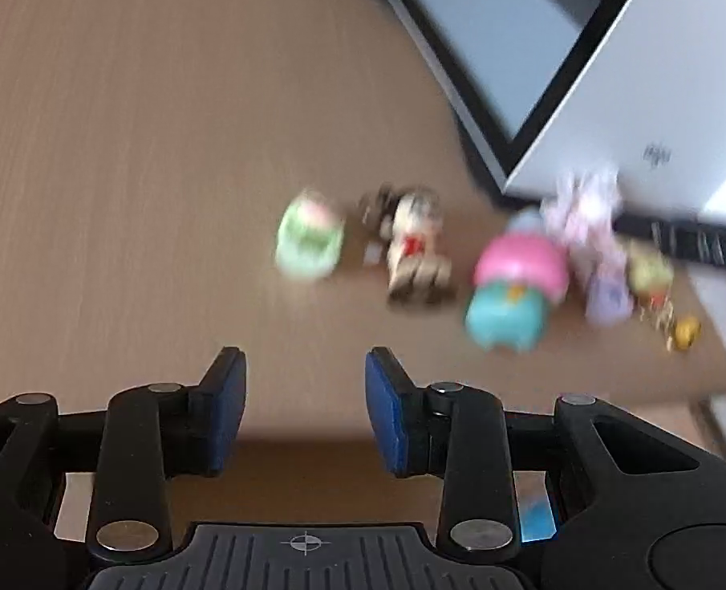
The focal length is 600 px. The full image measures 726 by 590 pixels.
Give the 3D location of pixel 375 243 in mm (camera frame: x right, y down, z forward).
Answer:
(6, -27, 318)

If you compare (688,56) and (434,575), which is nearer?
(434,575)

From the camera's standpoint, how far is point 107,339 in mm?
218

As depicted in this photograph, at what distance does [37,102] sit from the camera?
10.73 inches

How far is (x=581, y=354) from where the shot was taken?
1.111 ft

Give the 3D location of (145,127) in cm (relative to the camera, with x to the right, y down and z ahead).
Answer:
(-11.6, -8.8, 29.8)

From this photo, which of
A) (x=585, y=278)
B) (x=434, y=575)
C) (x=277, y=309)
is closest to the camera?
(x=434, y=575)

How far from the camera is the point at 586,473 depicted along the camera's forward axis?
0.250 ft

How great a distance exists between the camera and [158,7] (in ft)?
1.243

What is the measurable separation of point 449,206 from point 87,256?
22.2cm

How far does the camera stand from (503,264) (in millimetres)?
311

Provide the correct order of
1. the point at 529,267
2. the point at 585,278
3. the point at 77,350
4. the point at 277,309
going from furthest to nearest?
the point at 585,278 > the point at 529,267 > the point at 277,309 > the point at 77,350

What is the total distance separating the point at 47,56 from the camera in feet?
0.977

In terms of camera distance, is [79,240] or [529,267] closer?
[79,240]

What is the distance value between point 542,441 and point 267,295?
189 millimetres

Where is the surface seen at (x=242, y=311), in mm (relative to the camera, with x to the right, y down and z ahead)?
(-52, 7, 256)

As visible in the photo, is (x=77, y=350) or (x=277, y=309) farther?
(x=277, y=309)

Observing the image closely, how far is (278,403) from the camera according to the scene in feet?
0.785

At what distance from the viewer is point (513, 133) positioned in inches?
14.90

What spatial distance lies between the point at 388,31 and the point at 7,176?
382 millimetres

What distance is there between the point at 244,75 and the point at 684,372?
1.203ft

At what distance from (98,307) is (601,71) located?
30.6 cm

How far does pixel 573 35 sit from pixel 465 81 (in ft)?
0.370
